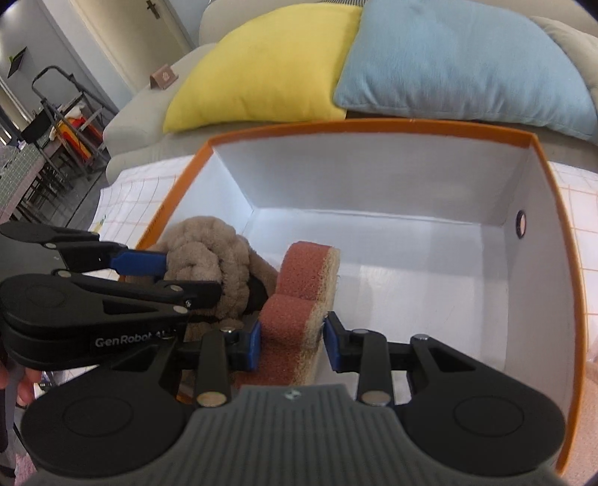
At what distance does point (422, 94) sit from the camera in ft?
0.951

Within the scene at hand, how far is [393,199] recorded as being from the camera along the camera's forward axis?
0.251 meters

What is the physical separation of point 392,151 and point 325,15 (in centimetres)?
46.3

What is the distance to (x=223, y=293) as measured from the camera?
0.184 metres

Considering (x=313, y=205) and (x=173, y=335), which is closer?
(x=173, y=335)

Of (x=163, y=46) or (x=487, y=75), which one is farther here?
(x=163, y=46)

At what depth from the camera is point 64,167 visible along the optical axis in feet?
7.265

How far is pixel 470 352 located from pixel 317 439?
0.200 metres

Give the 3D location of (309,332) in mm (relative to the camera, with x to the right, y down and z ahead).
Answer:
(6, 36, 124)

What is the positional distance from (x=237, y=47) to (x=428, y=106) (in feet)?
1.295

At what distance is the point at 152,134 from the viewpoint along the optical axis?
25.50 inches

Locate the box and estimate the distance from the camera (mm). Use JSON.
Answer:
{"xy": [374, 129], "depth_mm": 192}

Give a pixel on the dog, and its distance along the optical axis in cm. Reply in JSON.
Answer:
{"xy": [209, 262], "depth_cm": 18.3}

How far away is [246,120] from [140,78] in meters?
2.258

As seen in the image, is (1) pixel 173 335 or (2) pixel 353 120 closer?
(1) pixel 173 335

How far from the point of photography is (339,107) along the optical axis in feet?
1.159

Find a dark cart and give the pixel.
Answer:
(64, 108)

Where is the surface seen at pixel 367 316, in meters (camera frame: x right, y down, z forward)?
(0.062, 0.055, 0.231)

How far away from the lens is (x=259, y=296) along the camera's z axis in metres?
0.209

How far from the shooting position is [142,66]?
1.797 m
